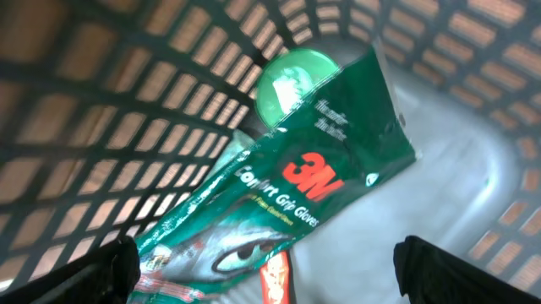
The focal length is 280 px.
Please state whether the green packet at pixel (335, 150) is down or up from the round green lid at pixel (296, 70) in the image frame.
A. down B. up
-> A.
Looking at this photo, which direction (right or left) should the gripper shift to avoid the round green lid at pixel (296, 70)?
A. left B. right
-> A.
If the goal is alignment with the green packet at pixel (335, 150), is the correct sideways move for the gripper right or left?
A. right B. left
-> A.
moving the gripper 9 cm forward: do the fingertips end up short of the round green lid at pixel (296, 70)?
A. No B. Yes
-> B.
